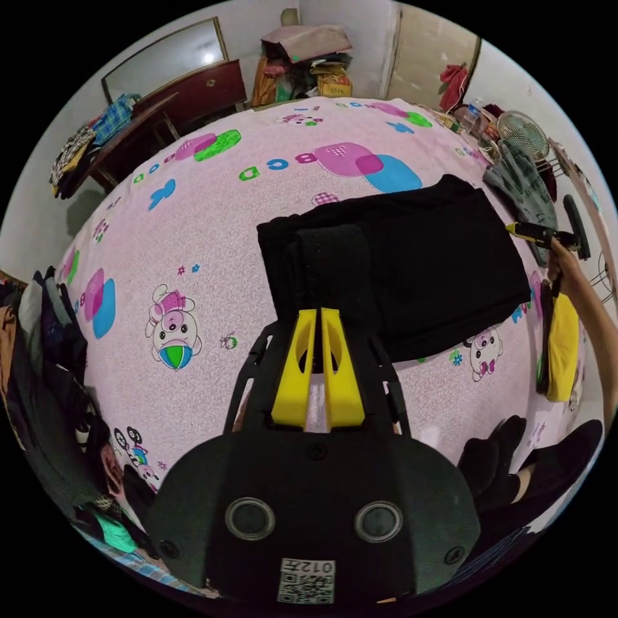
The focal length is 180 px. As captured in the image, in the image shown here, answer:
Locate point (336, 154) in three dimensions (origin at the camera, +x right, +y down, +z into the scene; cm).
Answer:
(5.8, -38.5, 34.0)

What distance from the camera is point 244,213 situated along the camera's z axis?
0.996 ft

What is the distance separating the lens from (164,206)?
1.033ft

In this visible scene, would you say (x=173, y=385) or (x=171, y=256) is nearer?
(x=173, y=385)

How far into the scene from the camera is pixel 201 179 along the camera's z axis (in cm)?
32.6

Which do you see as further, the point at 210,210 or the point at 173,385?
the point at 210,210

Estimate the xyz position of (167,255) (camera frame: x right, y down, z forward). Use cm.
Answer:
(-30.0, -11.8, 29.0)

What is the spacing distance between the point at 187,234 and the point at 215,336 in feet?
0.73

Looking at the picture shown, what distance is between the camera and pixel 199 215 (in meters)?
0.30

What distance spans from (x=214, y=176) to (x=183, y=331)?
1.201ft

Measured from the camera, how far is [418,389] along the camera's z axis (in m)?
0.25

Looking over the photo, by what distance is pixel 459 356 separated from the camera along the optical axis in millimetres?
260

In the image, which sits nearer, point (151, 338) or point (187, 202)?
point (151, 338)

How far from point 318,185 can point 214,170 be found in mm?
279

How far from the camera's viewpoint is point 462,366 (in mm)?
256

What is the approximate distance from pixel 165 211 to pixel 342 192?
0.42 meters

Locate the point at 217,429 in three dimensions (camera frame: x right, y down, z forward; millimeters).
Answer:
(-158, 194, 238)

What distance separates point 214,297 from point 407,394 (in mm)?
354

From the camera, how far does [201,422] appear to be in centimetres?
24.0

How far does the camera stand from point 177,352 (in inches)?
10.24

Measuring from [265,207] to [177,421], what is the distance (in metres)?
0.43
